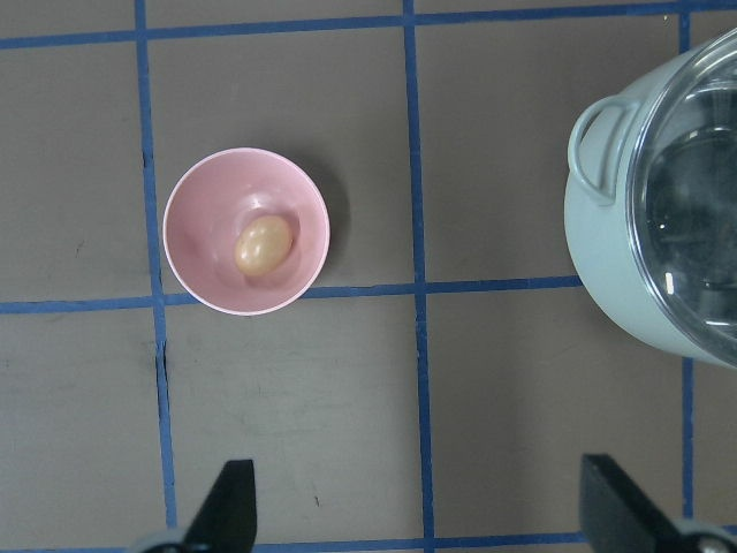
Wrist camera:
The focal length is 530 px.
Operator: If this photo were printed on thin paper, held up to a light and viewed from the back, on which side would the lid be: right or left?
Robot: Left.
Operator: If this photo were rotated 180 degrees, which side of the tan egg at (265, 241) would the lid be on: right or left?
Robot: Left.
